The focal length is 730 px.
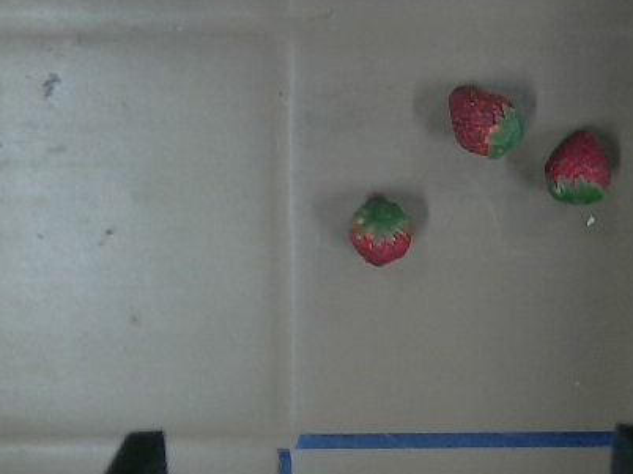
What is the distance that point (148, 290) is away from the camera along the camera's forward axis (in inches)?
15.83

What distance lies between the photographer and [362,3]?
35.1 cm

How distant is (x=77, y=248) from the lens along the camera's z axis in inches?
15.49

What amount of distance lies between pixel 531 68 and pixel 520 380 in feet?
0.580

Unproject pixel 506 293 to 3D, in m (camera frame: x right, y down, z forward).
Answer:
(0.104, 0.031, 0.403)

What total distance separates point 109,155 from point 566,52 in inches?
9.36

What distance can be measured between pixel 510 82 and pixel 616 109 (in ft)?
0.187

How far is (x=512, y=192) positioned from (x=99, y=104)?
0.218 m

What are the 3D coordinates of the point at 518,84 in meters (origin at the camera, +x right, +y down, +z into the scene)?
(0.103, -0.077, 0.365)

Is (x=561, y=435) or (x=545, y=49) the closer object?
(x=545, y=49)

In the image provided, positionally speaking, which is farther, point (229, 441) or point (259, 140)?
point (229, 441)

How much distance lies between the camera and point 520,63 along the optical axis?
361 millimetres

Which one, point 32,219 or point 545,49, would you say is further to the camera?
point 32,219

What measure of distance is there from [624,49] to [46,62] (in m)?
0.289

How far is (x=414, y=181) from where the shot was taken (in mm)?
382

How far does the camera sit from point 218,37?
1.169 ft

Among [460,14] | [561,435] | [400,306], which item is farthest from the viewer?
[561,435]

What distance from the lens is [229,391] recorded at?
0.423 m

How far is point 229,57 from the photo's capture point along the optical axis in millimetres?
360

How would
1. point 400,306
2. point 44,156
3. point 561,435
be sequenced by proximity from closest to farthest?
point 44,156 < point 400,306 < point 561,435

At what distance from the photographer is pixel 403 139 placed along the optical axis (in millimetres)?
374

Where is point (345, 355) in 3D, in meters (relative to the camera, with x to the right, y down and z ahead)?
(0.016, 0.066, 0.416)

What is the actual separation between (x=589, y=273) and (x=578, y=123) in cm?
8.4
